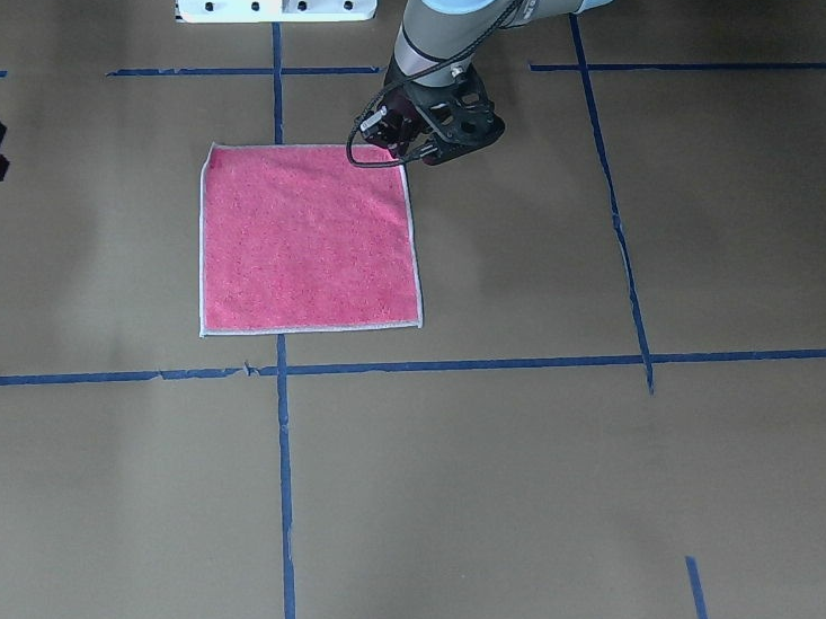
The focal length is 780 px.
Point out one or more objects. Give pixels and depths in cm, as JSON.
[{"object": "pink and grey towel", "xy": [293, 238], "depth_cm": 89.4}]
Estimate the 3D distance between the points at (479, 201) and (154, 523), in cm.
51.1
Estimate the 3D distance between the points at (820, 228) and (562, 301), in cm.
34.2
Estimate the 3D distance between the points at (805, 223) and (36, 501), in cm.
92.3
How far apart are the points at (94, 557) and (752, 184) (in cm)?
86.7
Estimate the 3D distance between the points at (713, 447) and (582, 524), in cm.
17.0
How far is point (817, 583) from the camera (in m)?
0.77
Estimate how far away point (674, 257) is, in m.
0.92
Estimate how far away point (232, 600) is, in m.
0.74
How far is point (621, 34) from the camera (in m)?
1.05
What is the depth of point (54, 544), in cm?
75.4
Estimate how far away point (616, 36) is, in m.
1.05
